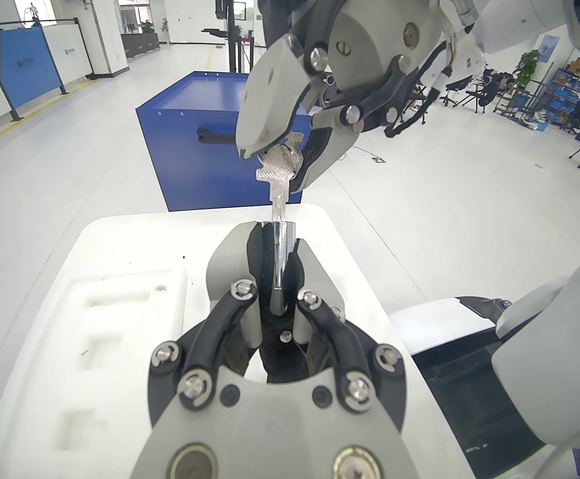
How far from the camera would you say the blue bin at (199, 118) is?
That's 49.1 cm.
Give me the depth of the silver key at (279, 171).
11.6 cm, roughly.
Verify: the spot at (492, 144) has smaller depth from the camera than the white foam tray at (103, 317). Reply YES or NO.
NO.
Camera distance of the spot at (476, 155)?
283.1 cm.
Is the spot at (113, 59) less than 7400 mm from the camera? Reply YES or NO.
YES.
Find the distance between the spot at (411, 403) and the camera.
Estimated at 29.0 cm.
